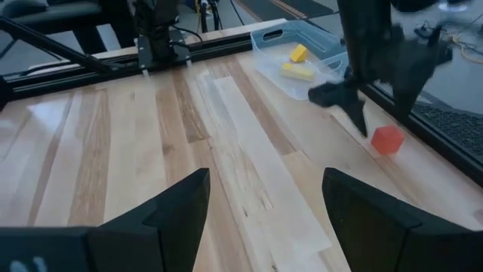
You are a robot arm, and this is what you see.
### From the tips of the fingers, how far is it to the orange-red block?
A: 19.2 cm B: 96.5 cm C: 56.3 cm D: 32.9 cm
D

